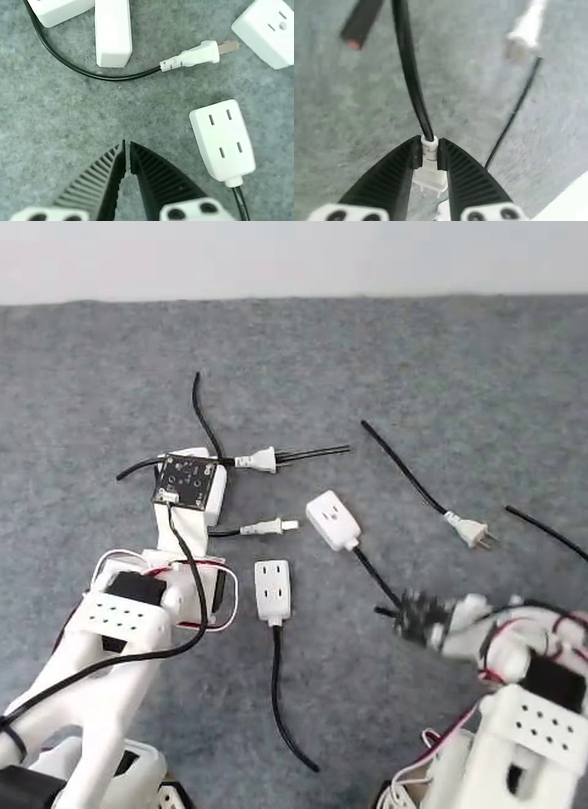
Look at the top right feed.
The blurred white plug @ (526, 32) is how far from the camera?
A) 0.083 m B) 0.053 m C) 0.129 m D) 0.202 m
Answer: D
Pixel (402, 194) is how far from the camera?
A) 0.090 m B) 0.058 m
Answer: A
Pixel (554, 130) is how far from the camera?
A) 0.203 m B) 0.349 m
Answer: B
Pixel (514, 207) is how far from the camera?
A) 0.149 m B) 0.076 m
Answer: B
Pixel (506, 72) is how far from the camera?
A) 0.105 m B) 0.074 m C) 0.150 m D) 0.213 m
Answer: D
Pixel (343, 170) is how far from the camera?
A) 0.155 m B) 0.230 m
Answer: A
